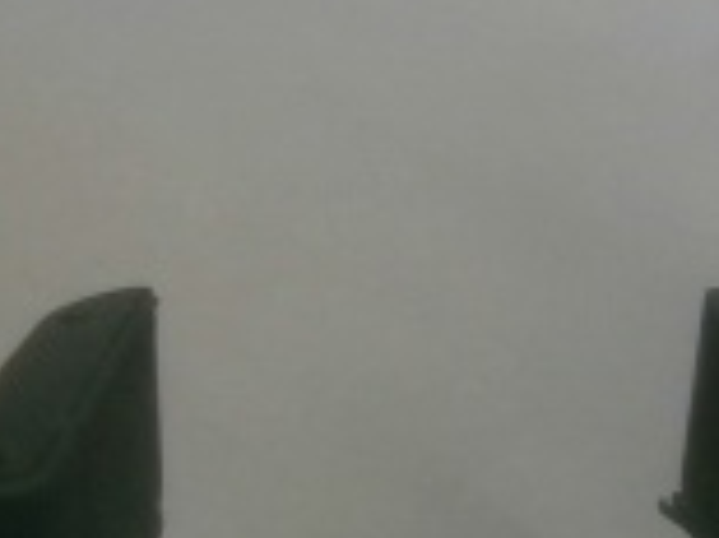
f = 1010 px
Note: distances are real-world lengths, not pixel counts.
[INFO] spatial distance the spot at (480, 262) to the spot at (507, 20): 7.6 centimeters
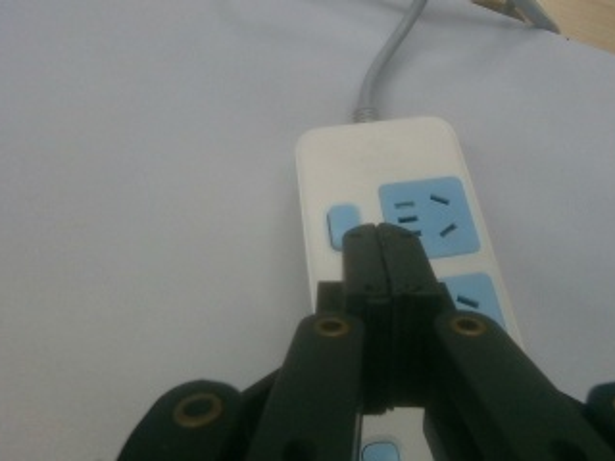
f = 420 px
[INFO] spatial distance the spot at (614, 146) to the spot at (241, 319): 20.6 centimeters
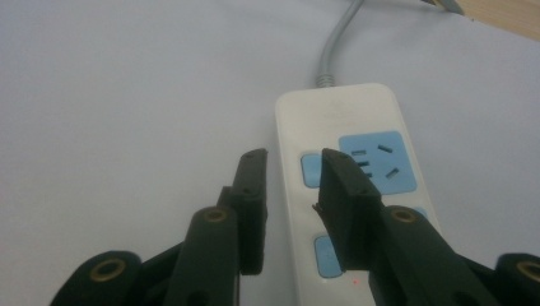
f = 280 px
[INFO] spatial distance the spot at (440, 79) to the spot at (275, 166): 13.7 centimeters
